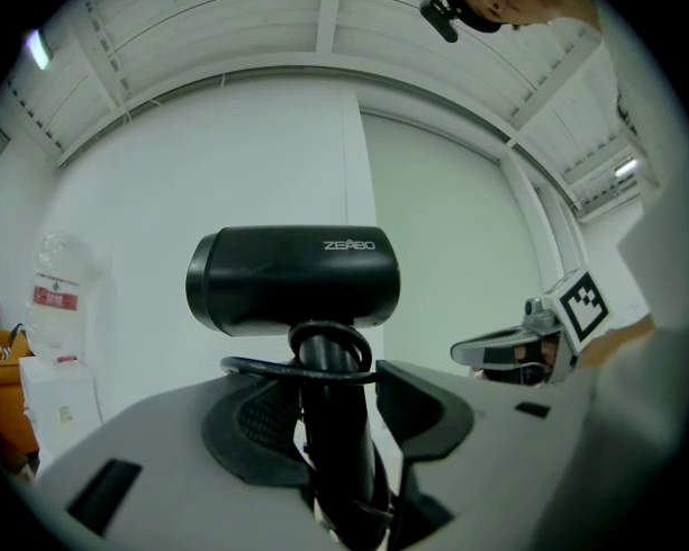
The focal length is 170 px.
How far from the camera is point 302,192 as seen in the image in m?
0.498

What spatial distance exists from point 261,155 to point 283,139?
0.127 m

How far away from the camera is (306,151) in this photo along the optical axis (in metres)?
0.553

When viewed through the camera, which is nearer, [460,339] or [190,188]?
[190,188]

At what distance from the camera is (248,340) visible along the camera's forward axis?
0.367 meters

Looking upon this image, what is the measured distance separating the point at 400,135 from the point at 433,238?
83.8 cm

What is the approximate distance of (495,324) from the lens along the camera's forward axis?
684 mm

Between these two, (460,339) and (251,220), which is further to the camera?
(460,339)

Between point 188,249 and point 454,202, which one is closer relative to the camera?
point 188,249

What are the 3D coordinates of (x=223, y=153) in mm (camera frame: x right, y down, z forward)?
(-477, -488, 499)

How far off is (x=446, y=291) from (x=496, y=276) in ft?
1.360

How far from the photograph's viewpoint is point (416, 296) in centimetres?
64.5

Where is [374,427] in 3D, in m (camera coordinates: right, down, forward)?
(0.084, 0.407, 0.359)

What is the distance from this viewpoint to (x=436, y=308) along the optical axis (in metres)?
0.648

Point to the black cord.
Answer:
(308, 368)

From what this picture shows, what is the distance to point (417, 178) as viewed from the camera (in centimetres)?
84.9

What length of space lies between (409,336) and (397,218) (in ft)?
1.660

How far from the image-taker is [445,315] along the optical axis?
0.647 m
